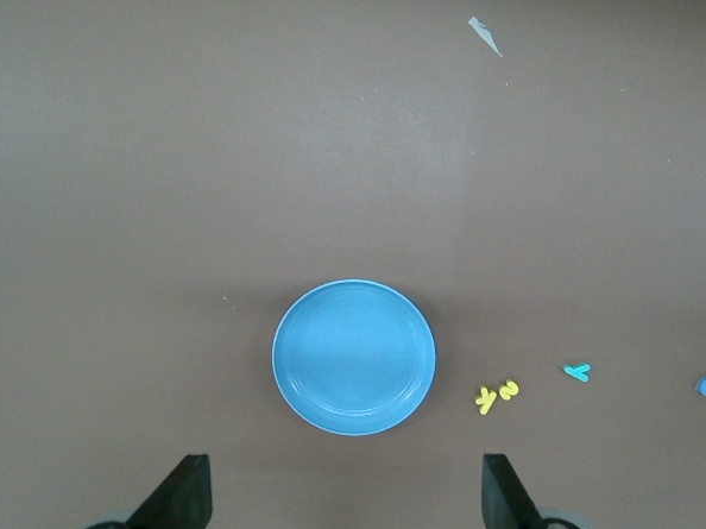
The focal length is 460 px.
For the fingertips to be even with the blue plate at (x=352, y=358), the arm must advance 409 mm.
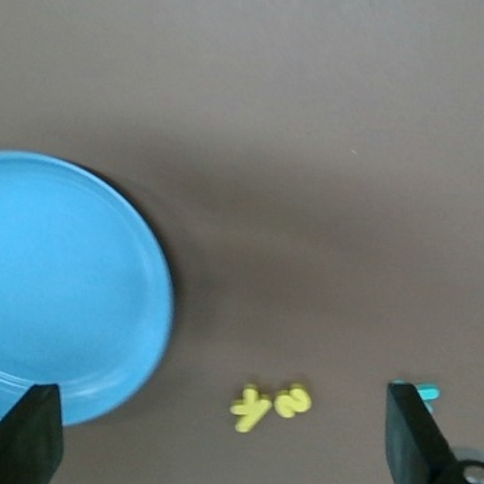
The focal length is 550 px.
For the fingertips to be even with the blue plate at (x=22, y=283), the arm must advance 223 mm.
